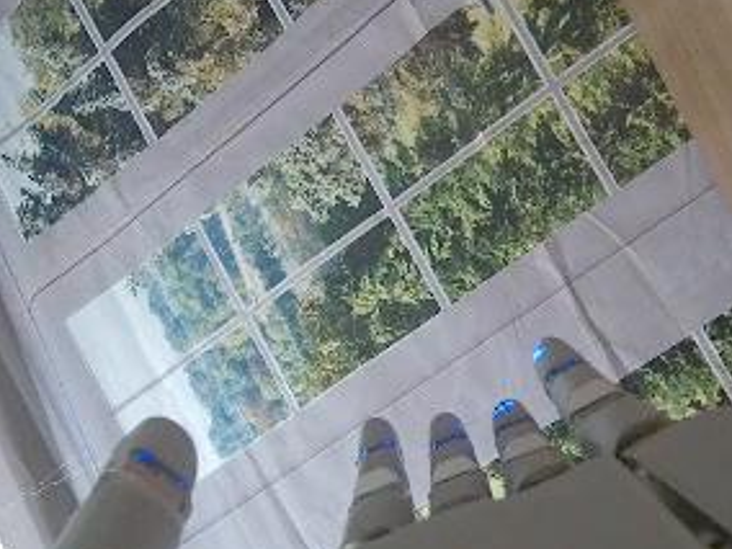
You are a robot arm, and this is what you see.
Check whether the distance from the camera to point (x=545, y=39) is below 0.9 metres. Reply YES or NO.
YES

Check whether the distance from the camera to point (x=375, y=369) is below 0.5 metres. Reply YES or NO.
NO

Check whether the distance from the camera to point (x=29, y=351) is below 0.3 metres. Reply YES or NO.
NO

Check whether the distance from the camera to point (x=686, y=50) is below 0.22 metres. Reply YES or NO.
NO

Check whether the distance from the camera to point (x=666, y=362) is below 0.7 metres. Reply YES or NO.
YES

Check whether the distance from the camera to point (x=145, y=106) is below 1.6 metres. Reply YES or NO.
YES

